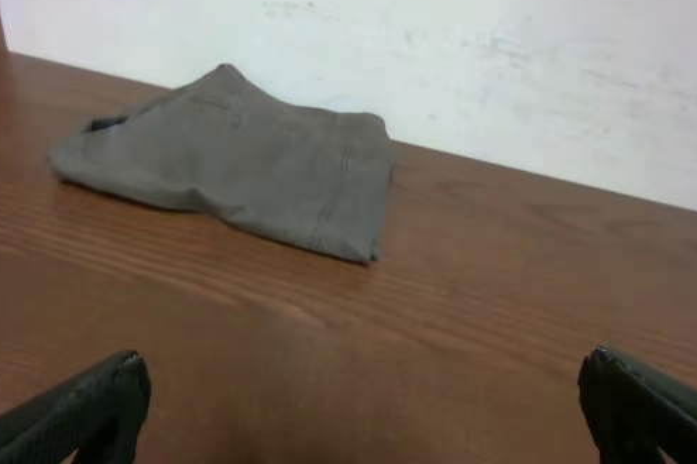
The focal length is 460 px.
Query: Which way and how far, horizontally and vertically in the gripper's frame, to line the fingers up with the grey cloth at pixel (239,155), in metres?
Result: 0.119 left, 0.071 down
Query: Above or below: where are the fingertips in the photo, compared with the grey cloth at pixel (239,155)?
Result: below
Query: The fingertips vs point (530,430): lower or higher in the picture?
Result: higher
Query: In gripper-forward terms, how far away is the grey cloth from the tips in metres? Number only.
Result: 0.339
